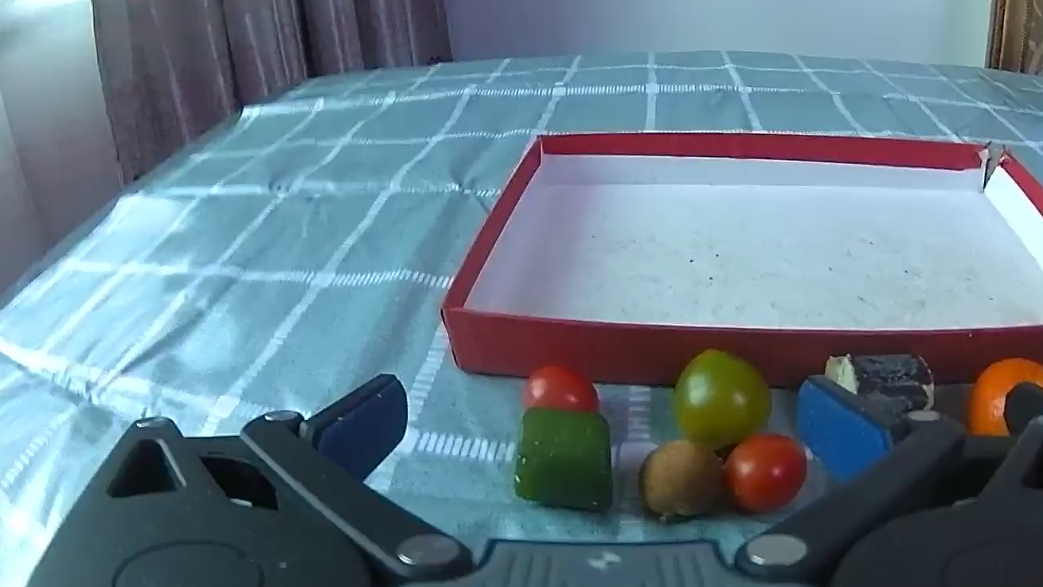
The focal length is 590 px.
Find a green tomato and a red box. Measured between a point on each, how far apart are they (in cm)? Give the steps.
Green tomato: at (720, 394), depth ≈ 19.3 cm
Red box: at (622, 254), depth ≈ 31.6 cm
Gap in the image plane ≈ 5.3 cm
Depth gap = 31.6 − 19.3 = 12.3 cm
Total distance = √(gap in the image plane² + depth gap²) = √(5.3² + 12.3²) = 13.4 cm
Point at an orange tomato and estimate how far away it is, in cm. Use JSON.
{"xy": [985, 412], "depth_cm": 17.8}
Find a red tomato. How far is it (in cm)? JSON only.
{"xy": [768, 467], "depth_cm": 17.2}
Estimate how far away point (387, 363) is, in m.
0.248
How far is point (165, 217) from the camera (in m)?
0.387
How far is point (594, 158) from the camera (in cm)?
39.0
